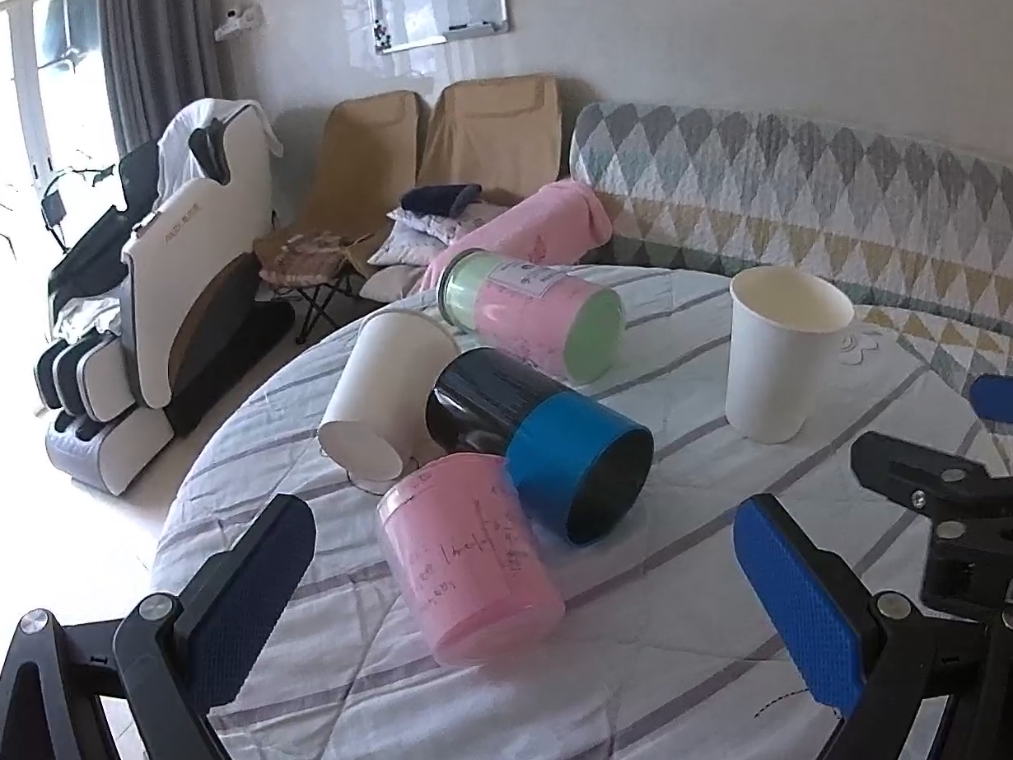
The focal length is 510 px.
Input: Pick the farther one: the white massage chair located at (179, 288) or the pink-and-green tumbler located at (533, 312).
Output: The white massage chair
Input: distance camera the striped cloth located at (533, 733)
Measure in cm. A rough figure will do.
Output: 15 cm
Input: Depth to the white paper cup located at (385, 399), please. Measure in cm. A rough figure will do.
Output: 27 cm
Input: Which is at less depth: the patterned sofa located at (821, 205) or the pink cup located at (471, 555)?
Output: The pink cup
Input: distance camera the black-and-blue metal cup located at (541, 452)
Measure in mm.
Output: 218 mm
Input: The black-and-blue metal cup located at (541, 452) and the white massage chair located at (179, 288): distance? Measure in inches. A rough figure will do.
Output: 62 in
